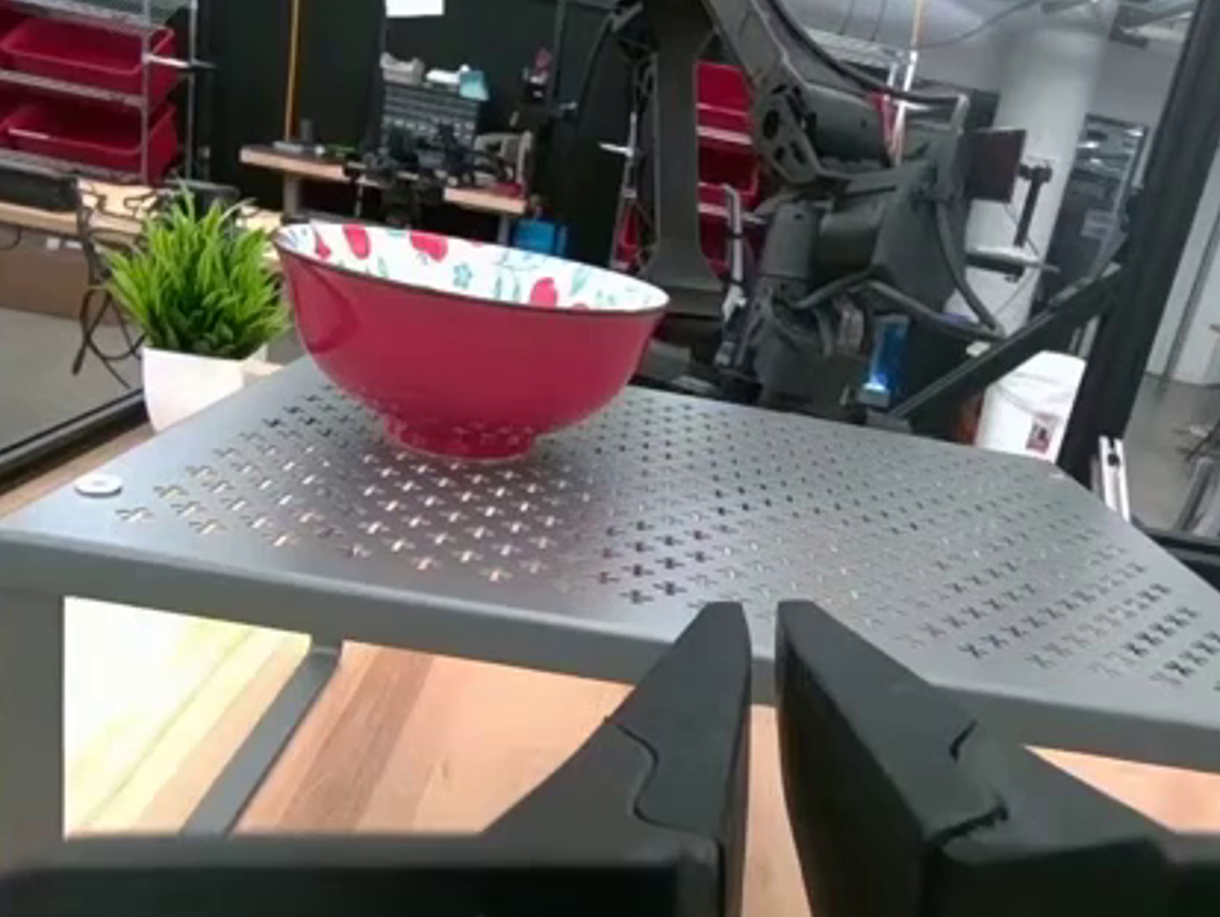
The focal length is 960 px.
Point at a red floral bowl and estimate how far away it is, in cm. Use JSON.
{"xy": [472, 334], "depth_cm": 24.2}
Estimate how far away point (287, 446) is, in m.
0.26
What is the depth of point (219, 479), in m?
0.23
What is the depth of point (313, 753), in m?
0.39
